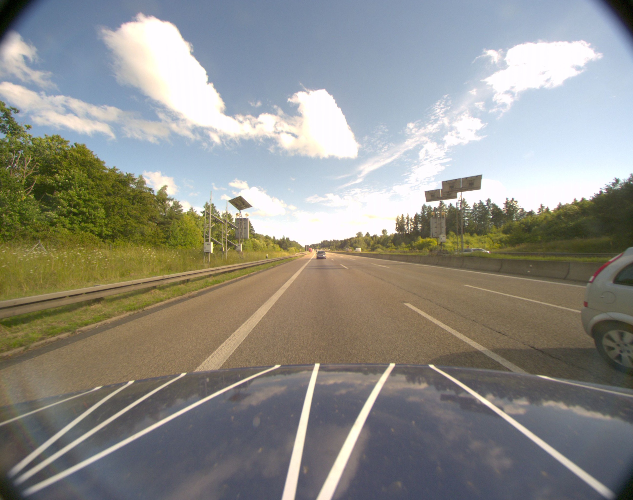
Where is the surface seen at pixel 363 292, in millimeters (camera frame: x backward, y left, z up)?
(-8585, -1757, -1549)

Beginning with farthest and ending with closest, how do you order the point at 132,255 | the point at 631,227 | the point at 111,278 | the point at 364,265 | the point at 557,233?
1. the point at 557,233
2. the point at 631,227
3. the point at 364,265
4. the point at 132,255
5. the point at 111,278

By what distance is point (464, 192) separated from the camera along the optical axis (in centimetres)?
1881

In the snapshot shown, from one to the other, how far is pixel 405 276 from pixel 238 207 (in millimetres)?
16866

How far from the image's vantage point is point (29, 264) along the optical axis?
809 cm

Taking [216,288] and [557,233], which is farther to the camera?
[557,233]

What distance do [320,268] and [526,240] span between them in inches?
1901

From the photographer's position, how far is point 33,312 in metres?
4.28

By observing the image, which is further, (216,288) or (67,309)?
(216,288)

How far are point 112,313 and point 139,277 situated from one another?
613 centimetres

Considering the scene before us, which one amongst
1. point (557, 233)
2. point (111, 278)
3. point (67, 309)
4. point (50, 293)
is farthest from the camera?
point (557, 233)

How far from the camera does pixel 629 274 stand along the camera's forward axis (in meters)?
2.63

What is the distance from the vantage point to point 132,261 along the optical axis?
11.6 meters

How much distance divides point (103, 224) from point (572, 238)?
78.7 m

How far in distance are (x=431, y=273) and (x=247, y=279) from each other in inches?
459

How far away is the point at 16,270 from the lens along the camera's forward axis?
734 centimetres

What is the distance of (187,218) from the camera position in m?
70.1

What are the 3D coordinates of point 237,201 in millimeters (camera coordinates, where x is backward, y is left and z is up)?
(-21659, 7788, 4962)

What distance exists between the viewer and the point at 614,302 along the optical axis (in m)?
2.67

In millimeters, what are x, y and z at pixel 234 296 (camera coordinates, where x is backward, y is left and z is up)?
(-8549, 3208, -1678)

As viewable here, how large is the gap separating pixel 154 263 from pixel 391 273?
14506 millimetres

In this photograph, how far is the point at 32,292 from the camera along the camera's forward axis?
7.06 meters

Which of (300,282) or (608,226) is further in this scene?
(608,226)
